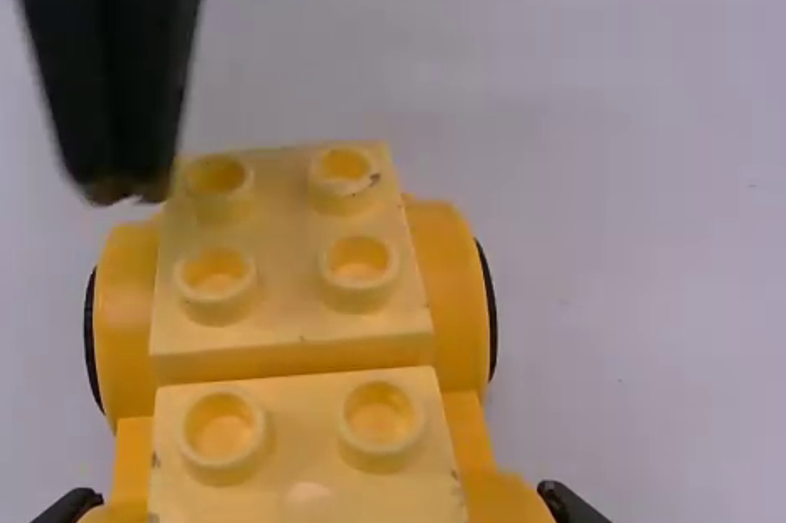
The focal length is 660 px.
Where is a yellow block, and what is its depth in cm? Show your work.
Position in the image: (292, 274)
Endpoints: (157, 272), (413, 251)
Apparent span = sqrt((413 - 157)^2 + (272 - 251)^2) = 257 px
Actual span: about 3.1 cm
Depth = focal length * actual span / apparent span = 660 * 3.1 / 257 = 8.0 cm
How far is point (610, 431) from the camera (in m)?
0.112
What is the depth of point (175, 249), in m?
0.080
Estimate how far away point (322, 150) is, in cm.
8.7
